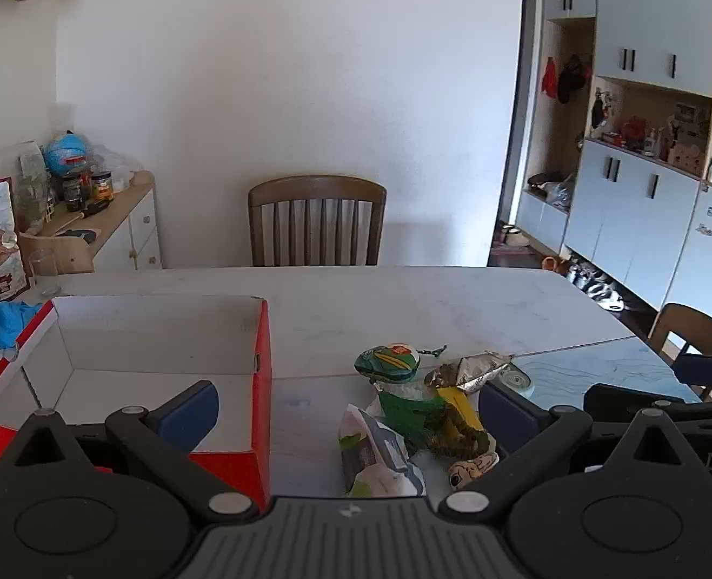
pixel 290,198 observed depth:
4.1 feet
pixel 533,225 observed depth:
9.8 feet
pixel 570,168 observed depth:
9.2 feet
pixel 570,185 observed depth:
8.5 feet
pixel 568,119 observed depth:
9.1 feet
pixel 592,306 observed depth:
2.3 feet
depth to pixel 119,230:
2.8 feet
